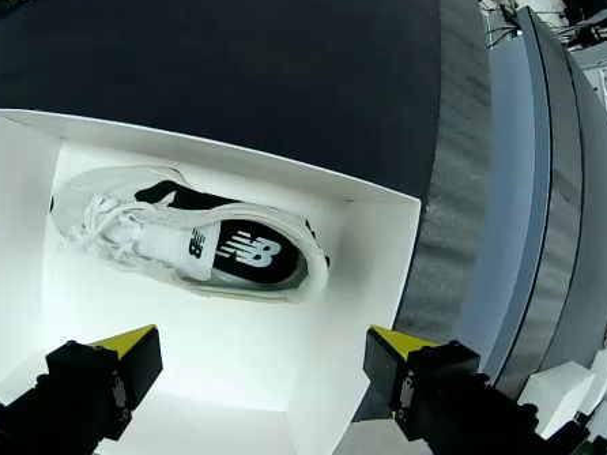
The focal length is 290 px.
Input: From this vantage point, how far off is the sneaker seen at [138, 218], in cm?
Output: 22.6 centimetres.
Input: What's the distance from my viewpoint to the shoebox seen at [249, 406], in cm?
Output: 33.2 centimetres.
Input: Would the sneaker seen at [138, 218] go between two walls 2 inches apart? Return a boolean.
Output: False
